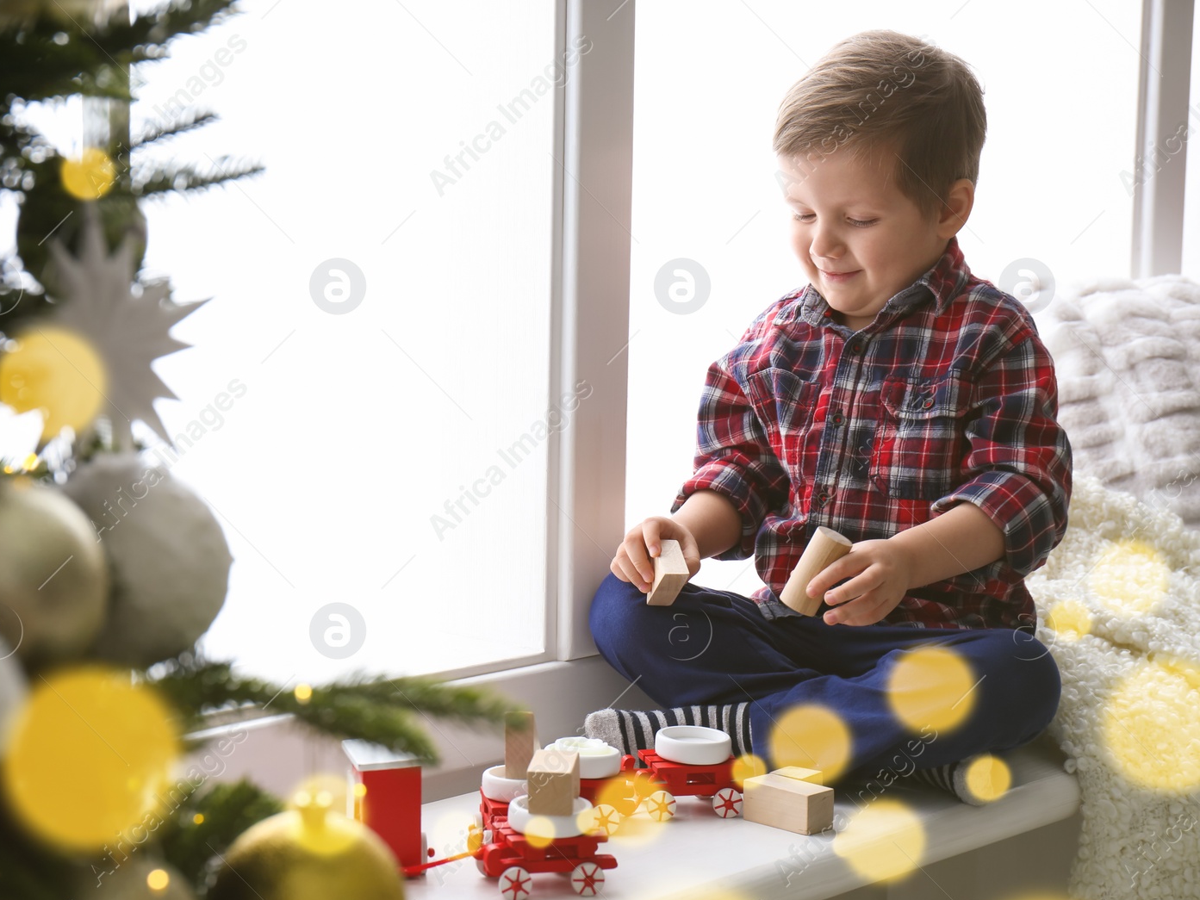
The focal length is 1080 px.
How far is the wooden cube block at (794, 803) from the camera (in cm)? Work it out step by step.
Opposite edges: (743, 791), (833, 815)
Real size ≈ 7.7 cm
Size in pixels = √((833 - 743)² + (815 - 791)²) = 93 px
Depth = focal length · real size / size in pixels = 1080 · 7.7 / 93 = 89.4 cm
